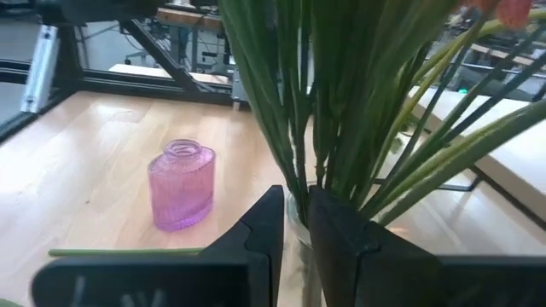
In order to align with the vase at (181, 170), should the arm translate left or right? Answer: left
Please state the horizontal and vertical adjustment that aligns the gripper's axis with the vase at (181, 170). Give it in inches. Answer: 3.6 in left, 1.9 in down
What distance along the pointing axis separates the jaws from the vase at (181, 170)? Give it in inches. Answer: 5.2 in
